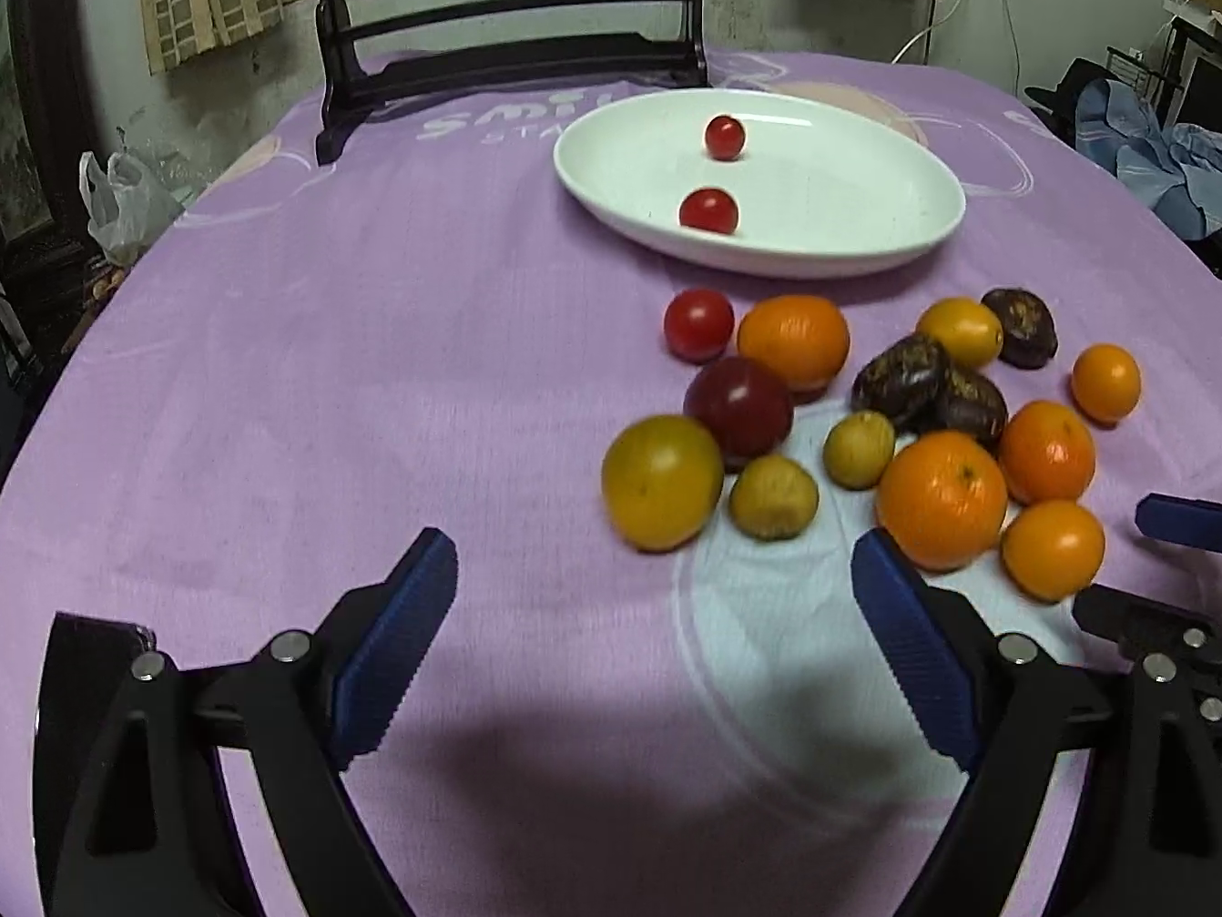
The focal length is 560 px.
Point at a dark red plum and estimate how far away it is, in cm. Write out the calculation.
Position in the image: (737, 411)
Endpoints: (706, 365), (775, 447)
Apparent span = √((775 − 706)² + (447 − 365)²) = 107 px
True span ≈ 3.6 cm
Depth = focal length × true span / apparent span = 560 × 3.6 / 107 = 18.8 cm
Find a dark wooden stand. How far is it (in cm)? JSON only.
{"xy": [507, 49], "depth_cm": 44.6}
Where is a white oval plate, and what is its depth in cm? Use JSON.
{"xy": [880, 204], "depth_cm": 33.3}
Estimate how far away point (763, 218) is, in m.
0.314
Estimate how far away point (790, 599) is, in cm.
16.3
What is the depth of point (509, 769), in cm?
12.4
